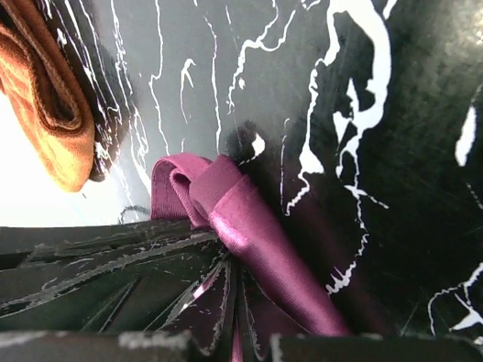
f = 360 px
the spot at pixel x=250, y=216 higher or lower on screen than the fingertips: higher
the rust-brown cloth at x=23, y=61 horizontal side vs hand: left
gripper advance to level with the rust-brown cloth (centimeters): 13.8
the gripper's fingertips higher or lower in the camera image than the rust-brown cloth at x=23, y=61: lower
